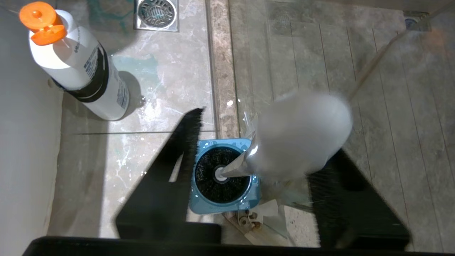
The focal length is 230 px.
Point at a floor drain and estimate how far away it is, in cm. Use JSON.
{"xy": [156, 12], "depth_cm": 53.7}
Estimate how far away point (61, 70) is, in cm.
26.0
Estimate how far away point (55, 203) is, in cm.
41.8
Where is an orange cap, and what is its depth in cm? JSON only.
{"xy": [38, 19], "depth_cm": 22.0}
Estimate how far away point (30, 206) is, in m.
0.360
